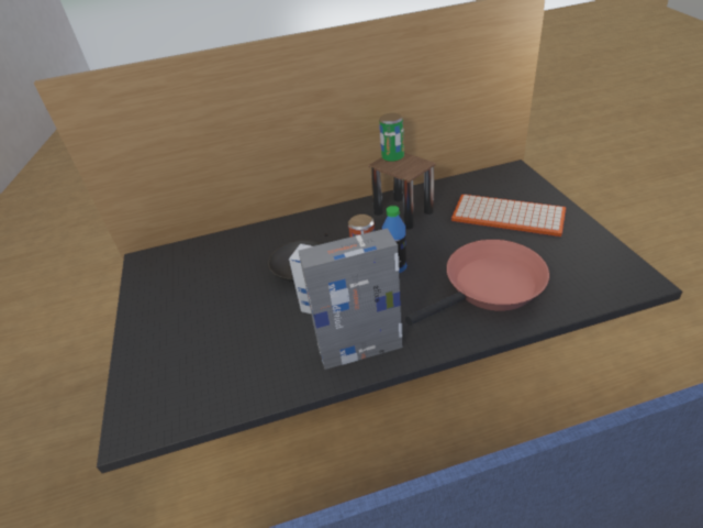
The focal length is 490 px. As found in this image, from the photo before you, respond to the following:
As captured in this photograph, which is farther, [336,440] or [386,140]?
[336,440]

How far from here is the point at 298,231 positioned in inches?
58.57

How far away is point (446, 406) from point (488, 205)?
76.4 centimetres

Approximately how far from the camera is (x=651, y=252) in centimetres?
231.1

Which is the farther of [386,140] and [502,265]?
[386,140]

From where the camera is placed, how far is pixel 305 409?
1027 mm

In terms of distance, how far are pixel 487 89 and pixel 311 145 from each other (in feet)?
1.840

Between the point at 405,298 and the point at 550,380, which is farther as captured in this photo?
the point at 550,380

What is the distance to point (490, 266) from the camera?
1.275 meters

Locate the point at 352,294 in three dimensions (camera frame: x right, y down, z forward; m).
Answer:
(0.001, 0.059, 0.963)

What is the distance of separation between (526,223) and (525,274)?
20.2cm

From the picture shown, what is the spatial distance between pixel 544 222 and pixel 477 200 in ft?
0.687

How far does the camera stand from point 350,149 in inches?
58.62

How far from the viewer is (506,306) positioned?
1128 millimetres

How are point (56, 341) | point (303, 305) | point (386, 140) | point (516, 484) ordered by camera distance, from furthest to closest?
1. point (56, 341)
2. point (386, 140)
3. point (303, 305)
4. point (516, 484)

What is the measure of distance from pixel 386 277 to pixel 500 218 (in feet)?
1.954

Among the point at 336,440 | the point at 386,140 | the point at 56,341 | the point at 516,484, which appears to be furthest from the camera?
the point at 56,341

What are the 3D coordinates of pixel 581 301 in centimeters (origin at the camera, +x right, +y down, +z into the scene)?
(53.9, 8.9, 115.6)

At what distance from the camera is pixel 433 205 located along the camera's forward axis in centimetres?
147.7

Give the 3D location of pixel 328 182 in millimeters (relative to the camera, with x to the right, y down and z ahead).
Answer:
(-70, -255, 1536)

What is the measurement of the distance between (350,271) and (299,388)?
0.979 ft

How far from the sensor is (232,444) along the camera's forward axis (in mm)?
1755

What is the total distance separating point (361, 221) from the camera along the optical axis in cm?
128.2
